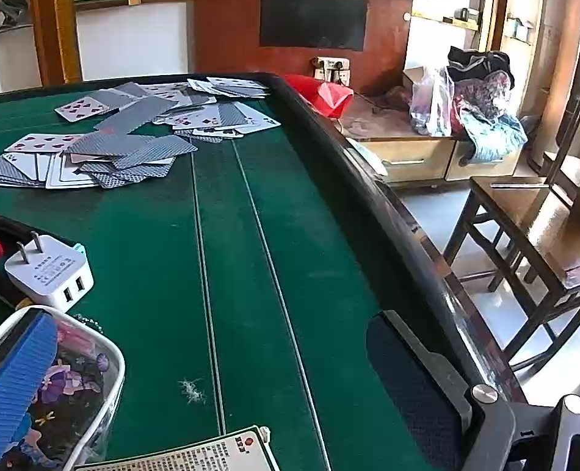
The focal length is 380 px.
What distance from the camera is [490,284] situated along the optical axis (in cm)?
128.5

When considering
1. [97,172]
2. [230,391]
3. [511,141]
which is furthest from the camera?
[511,141]

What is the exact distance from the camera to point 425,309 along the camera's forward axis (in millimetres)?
228

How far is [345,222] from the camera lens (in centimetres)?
30.2

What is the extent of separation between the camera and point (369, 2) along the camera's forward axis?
1491mm

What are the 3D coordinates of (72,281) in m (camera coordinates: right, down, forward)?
(-0.124, 0.029, 0.189)

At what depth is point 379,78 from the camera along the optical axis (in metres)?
1.77

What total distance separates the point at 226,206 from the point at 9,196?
204mm

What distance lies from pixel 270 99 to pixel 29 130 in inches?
13.02

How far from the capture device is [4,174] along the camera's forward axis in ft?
0.95

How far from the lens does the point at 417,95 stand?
4.945 ft

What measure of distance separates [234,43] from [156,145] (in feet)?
4.28

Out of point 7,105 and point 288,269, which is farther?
point 7,105

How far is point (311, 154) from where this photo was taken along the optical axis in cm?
38.3

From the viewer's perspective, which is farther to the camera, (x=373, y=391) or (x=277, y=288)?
(x=277, y=288)

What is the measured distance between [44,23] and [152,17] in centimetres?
44.7

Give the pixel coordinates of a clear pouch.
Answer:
[71,417]

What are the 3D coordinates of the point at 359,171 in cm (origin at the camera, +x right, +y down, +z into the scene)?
(6.8, -5.9, 35.2)
